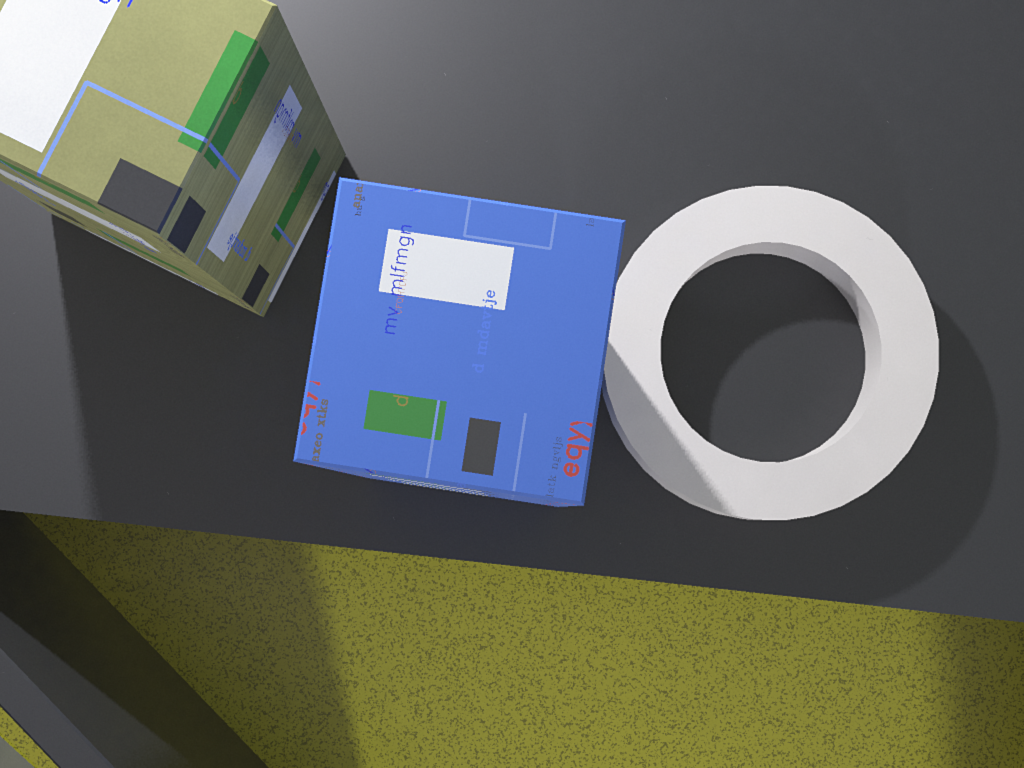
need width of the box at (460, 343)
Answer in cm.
approximately 6.7 cm
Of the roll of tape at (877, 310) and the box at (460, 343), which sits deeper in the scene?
the roll of tape
